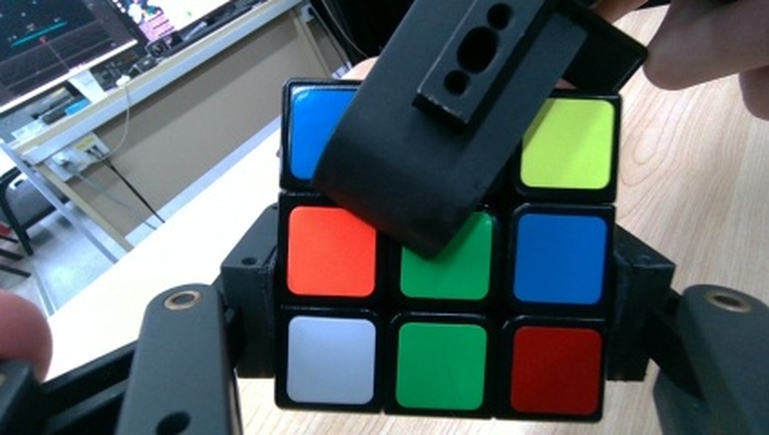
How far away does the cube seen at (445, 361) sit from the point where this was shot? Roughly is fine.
7cm or so.
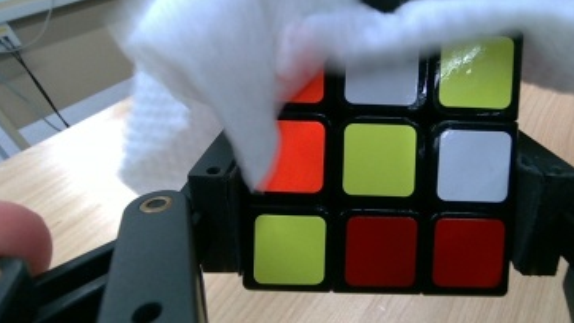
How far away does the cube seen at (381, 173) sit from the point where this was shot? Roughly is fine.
8cm or so.
